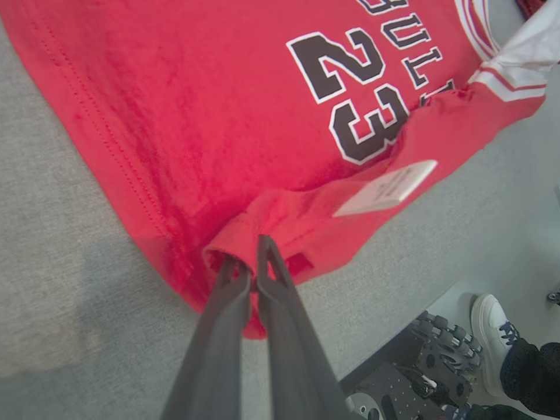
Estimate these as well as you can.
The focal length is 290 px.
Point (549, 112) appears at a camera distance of 15 inches.
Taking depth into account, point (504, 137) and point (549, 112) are 6 inches apart.
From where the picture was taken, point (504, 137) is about 12 inches away.
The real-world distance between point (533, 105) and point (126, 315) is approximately 15 inches.
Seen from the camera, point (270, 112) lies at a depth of 7 inches.
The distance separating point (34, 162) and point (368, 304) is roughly 8 inches.
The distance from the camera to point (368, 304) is 8 inches.
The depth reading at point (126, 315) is 5 inches.
